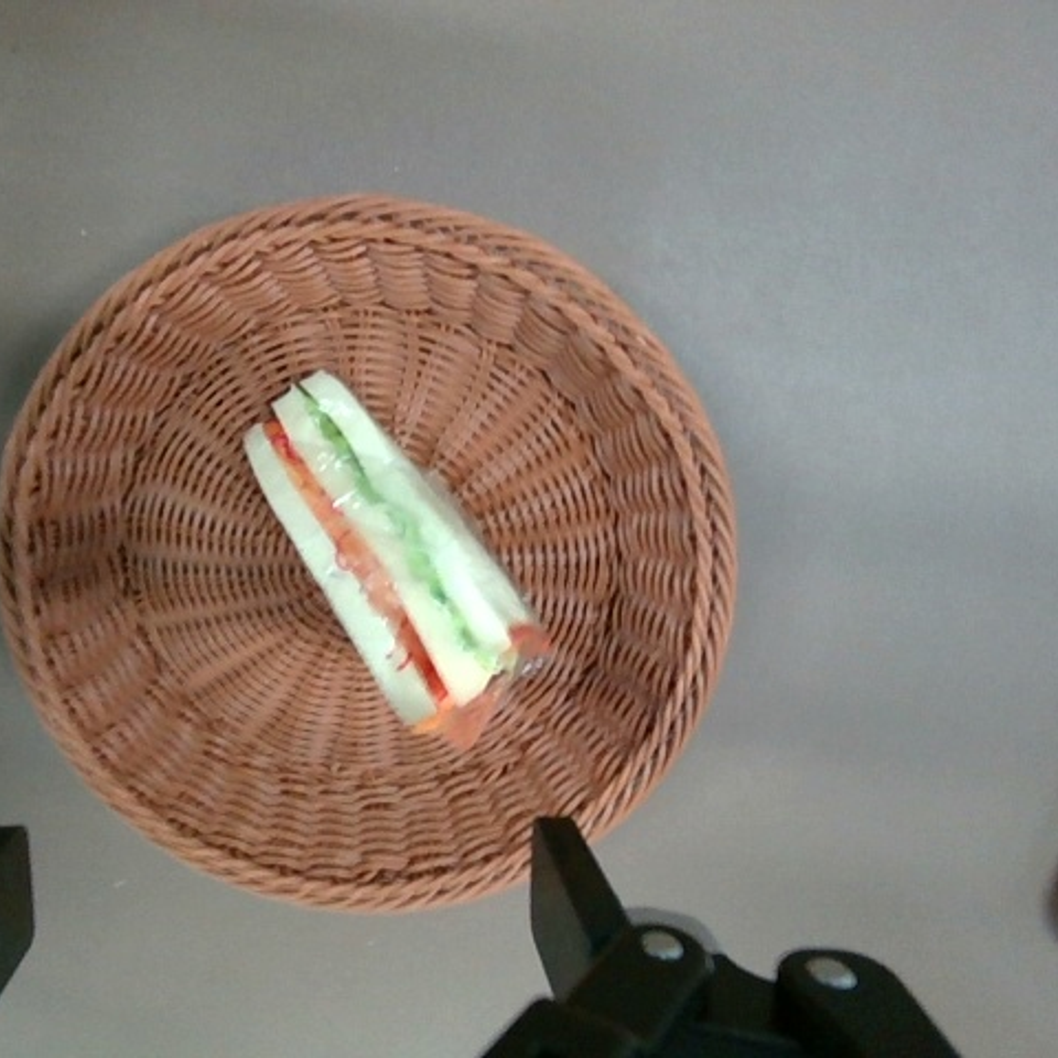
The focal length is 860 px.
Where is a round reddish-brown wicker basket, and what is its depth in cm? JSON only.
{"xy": [117, 461], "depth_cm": 36.3}
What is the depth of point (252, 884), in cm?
37.3
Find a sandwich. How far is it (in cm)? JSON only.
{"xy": [397, 556], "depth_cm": 28.5}
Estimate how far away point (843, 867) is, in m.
0.425
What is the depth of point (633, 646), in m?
0.366
